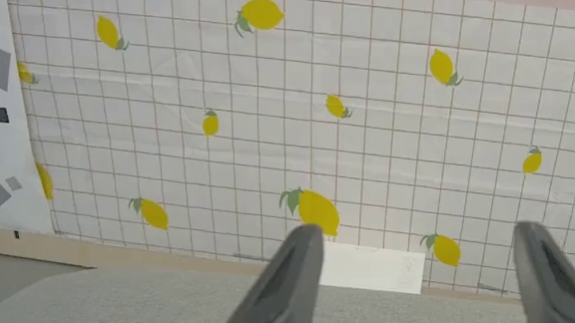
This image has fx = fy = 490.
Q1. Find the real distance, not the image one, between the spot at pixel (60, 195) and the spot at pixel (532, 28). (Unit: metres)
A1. 0.966 m.

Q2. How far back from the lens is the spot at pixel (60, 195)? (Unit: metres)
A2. 1.110 m.

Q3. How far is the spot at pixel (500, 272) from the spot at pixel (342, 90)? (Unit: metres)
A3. 0.456 m.

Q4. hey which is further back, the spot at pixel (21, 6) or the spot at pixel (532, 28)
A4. The spot at pixel (21, 6).

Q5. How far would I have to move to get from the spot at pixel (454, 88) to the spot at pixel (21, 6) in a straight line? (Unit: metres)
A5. 0.772 m.

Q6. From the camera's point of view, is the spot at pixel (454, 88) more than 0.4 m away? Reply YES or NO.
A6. YES.

